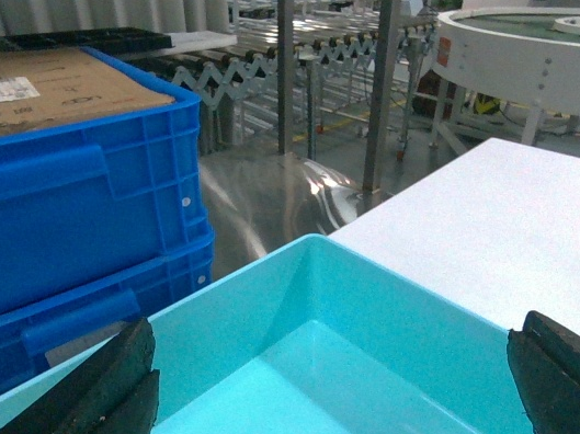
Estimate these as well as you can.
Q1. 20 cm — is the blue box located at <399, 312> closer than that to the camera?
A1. No.

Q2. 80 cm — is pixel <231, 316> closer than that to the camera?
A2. Yes.

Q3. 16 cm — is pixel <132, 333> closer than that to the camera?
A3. Yes.

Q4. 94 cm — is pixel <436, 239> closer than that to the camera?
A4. Yes.

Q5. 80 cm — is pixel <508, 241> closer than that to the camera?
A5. Yes.

